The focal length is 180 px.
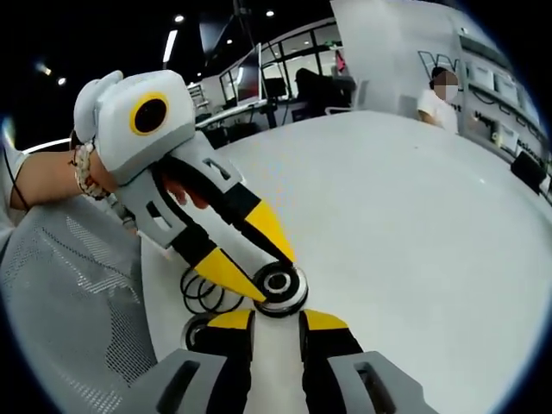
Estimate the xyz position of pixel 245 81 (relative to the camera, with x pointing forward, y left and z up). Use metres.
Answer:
(0.586, 0.134, 0.570)

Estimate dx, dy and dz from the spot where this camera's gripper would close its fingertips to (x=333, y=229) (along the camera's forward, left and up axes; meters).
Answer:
(0.051, -0.051, 0.052)

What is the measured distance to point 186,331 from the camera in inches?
4.01

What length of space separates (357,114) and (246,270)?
0.79 meters

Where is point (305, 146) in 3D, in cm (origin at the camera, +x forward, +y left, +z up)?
(37.6, -6.1, 16.2)

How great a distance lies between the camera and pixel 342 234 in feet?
0.56

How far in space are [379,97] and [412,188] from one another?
67.04 inches

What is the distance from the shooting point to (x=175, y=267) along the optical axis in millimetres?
176

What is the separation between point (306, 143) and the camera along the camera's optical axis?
0.39 metres

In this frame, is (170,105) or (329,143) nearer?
(170,105)

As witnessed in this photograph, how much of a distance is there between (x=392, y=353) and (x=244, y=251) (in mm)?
158

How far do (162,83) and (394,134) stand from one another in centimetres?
51.1

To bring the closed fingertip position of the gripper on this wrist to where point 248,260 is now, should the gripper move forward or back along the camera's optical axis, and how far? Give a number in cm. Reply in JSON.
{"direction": "forward", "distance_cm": 4.2}

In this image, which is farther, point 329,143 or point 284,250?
point 329,143

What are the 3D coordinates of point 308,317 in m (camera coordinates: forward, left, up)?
(0.086, -0.016, -0.052)

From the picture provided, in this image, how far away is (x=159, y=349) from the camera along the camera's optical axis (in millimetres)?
104

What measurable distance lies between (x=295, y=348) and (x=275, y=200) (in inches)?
6.83

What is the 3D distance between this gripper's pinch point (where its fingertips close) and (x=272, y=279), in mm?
20

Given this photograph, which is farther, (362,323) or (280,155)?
(280,155)

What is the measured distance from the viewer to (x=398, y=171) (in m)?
0.24

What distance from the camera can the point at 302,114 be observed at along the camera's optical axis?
160.8cm

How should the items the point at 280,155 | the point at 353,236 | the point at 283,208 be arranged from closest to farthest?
the point at 353,236 → the point at 283,208 → the point at 280,155

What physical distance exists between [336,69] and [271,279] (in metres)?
2.42

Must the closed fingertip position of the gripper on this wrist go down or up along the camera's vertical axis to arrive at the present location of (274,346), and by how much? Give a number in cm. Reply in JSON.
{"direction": "down", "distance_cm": 2.6}

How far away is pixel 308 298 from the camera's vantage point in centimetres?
12.9

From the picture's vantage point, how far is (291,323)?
116mm

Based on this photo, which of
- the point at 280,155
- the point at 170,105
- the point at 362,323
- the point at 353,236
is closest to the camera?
the point at 170,105
